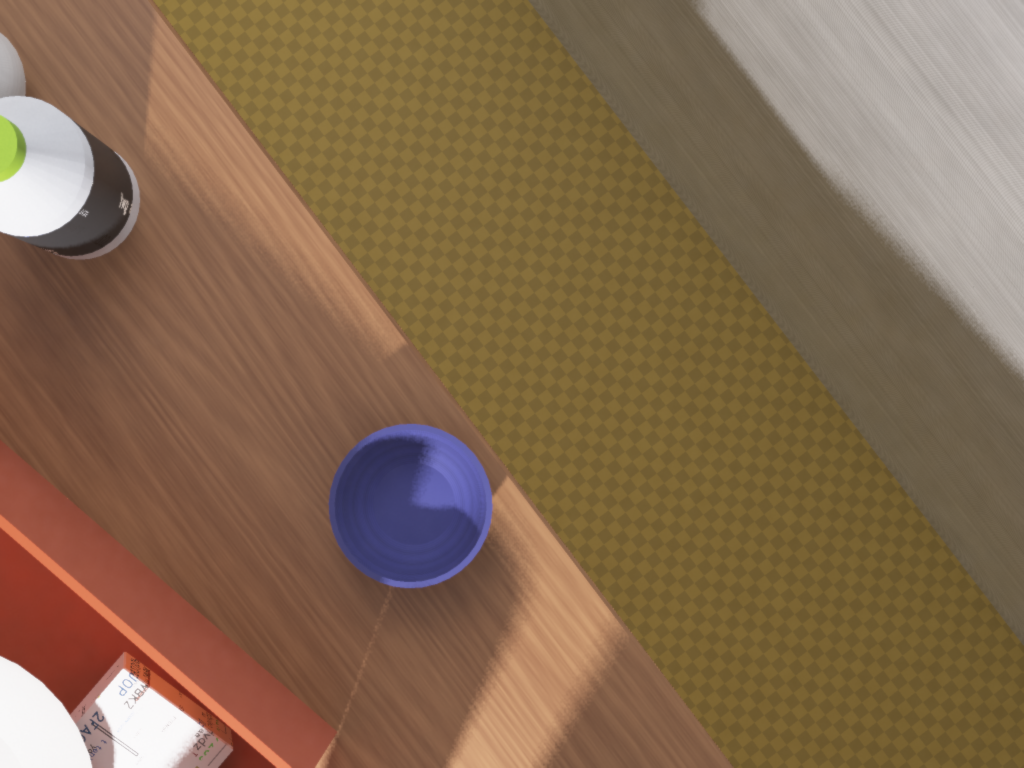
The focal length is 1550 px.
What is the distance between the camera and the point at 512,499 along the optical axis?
81.7 cm

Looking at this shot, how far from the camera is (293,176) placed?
1.542 m

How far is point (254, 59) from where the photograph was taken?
1547 mm

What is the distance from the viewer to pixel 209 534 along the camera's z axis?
816mm

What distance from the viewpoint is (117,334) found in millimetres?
821

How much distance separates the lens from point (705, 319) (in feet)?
5.037

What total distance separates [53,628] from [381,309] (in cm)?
24.0

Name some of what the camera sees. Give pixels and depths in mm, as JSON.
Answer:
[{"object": "bowl", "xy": [410, 506], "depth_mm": 813}]

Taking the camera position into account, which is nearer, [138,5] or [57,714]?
[57,714]

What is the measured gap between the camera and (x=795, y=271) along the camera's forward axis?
1319mm

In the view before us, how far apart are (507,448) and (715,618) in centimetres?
26.4

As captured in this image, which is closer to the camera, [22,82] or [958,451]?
[22,82]

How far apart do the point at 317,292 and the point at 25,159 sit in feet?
0.596

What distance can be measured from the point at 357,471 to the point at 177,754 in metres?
0.168

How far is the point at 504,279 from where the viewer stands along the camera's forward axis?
153.7cm

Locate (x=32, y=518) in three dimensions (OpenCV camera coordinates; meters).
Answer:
(-0.227, 0.064, 0.732)

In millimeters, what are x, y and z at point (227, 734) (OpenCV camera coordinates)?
(-146, 180, 796)

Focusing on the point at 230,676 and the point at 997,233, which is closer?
the point at 230,676
